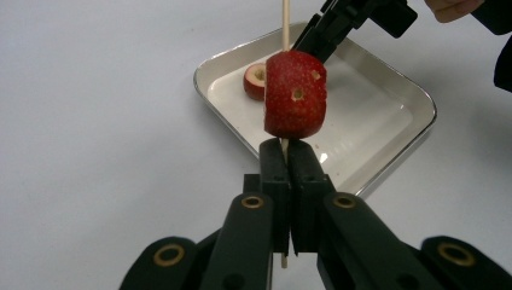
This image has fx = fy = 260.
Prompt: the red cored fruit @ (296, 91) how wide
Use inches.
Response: 0.8 in

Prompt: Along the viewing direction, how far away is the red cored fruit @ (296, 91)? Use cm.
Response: 8.9 cm

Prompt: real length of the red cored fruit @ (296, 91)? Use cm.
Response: 3.1 cm

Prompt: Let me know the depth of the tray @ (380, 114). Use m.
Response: 0.215 m

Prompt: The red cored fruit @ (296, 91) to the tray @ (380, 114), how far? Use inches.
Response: 6.1 in

